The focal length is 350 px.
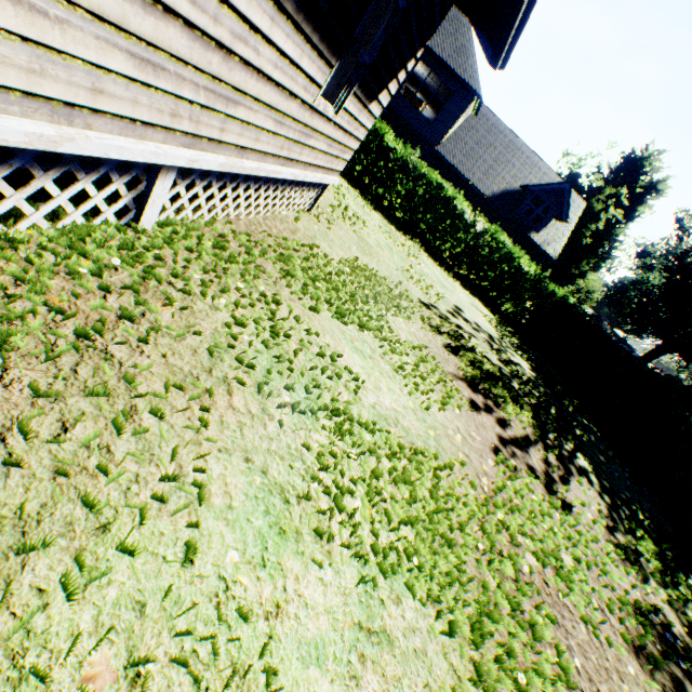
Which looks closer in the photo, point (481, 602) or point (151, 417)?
point (151, 417)

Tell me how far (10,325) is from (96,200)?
1325 mm

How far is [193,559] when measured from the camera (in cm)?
180

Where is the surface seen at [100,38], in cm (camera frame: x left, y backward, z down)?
(137, -193, -171)

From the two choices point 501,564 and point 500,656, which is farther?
point 501,564

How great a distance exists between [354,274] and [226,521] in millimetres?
5216

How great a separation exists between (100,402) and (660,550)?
8689 millimetres

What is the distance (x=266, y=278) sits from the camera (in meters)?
4.22

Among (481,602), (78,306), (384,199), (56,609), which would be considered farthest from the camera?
(384,199)

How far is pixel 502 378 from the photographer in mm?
7750

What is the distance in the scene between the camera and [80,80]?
200 centimetres

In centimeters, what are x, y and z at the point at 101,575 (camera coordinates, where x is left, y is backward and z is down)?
(106, -150, 100)

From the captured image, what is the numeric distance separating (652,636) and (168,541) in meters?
5.51

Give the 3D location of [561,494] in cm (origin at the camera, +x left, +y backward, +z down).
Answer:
(-336, -539, 232)

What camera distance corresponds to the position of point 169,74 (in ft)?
7.99

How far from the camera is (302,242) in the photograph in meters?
6.19

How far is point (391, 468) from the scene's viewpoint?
125 inches

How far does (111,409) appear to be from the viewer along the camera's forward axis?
2039 millimetres

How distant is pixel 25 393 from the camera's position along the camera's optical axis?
1825 mm

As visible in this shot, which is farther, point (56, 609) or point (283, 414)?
point (283, 414)

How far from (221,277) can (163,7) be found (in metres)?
1.99

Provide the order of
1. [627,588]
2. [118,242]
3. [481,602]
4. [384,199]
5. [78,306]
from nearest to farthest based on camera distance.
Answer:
[78,306] < [481,602] < [118,242] < [627,588] < [384,199]

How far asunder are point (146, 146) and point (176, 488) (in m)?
2.48
